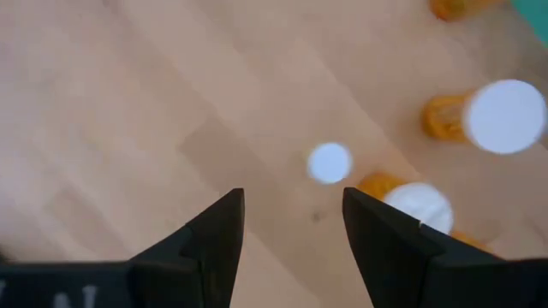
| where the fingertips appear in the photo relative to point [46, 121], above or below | Below. |
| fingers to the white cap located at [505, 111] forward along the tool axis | 7.1 cm. |
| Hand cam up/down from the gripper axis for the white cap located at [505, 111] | Up. |
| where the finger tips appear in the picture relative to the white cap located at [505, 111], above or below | Below. |
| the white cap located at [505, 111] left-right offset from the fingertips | Right: 13.1 cm. |
